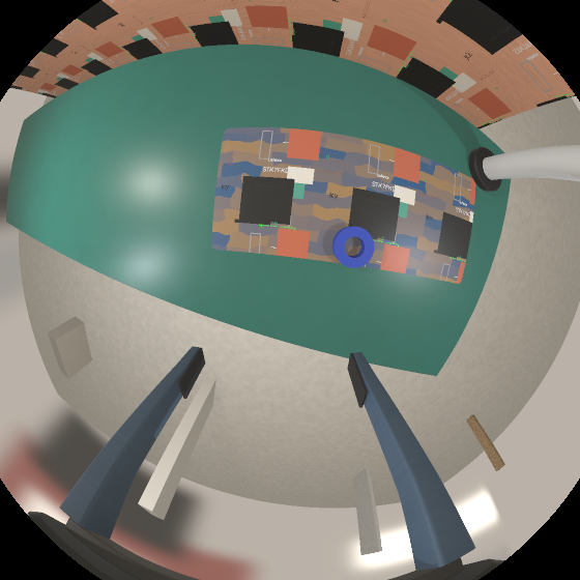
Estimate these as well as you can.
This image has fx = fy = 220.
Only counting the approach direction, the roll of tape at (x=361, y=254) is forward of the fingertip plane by 209 mm.
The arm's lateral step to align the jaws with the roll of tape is 114 mm to the right.
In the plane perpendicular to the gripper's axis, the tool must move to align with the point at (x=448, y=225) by 289 mm to the right and 91 mm up.
